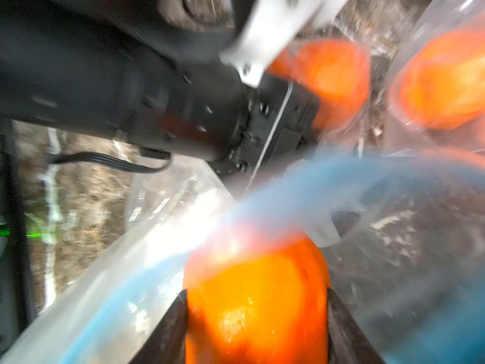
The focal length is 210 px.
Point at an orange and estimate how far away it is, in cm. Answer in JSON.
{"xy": [256, 307], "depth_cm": 7.2}
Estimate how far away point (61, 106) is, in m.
0.076
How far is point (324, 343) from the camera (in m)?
0.078
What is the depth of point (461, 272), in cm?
17.5
